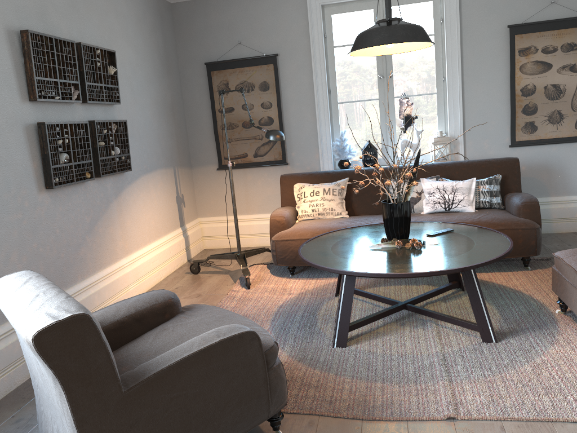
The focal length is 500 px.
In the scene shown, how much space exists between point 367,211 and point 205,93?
218 cm

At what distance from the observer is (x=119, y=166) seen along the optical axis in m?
3.97

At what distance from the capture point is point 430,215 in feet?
13.5

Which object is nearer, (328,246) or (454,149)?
(328,246)

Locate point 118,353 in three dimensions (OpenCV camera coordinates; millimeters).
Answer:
(-736, 604, 2158)

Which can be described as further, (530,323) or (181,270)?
(181,270)

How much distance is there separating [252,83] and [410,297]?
112 inches

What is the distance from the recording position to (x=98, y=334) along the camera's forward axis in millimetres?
1522

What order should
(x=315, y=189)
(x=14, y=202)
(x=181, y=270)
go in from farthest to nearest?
(x=181, y=270), (x=315, y=189), (x=14, y=202)

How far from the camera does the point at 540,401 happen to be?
216 centimetres

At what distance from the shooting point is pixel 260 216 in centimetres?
547

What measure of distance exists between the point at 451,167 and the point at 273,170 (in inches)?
73.2

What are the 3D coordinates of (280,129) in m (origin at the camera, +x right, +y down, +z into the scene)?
(-0.08, -0.88, 5.24)

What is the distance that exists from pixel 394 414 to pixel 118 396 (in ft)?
3.90

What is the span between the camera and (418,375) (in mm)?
2463

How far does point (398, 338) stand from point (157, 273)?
95.4 inches

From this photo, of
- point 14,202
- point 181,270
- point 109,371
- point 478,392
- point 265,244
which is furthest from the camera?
point 265,244

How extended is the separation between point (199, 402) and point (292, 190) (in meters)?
3.13

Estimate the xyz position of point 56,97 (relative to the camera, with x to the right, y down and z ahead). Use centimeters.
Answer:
(-150, -74, 322)

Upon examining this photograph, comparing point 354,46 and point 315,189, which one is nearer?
point 354,46

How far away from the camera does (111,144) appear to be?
382 cm

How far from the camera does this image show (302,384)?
248cm

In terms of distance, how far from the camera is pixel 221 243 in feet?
18.4
